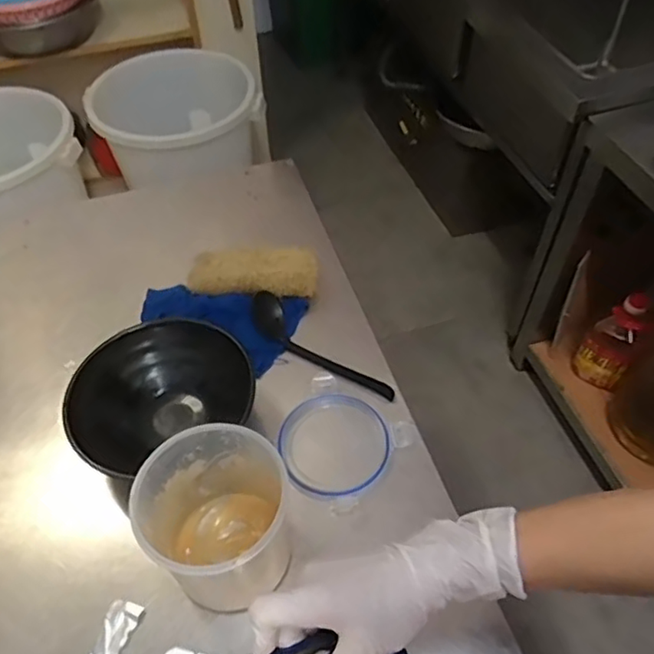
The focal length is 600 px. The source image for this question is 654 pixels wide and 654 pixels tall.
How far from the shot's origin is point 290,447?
668mm

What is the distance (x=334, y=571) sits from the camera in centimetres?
38.3

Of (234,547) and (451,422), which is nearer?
(234,547)

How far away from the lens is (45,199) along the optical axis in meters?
1.626

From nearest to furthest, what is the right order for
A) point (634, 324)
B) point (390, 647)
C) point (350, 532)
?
point (390, 647) < point (350, 532) < point (634, 324)

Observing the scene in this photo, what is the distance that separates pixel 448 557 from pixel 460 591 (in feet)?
0.076

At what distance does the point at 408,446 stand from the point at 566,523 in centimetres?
29.7

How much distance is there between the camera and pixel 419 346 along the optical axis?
1.769m

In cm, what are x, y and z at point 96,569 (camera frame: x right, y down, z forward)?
(-22.6, 23.8, 58.5)

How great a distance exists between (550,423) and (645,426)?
289 millimetres

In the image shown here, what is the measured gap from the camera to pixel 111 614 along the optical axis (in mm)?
558

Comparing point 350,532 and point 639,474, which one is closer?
point 350,532

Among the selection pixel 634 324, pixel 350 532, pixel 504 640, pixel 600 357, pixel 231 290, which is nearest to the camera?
pixel 504 640

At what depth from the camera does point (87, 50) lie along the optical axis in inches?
79.53

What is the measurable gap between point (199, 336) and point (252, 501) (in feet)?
0.621

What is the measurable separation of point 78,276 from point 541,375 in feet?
4.061

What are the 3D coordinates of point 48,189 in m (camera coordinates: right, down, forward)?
(-0.755, -0.372, 1.624)

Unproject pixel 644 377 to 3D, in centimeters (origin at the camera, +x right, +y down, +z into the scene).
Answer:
(76.0, 12.1, 142.8)

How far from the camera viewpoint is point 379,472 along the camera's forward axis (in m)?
0.644

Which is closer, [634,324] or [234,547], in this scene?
[234,547]

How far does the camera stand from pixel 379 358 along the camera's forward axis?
736 mm

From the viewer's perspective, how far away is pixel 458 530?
0.397 meters

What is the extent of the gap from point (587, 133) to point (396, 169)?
1364 mm
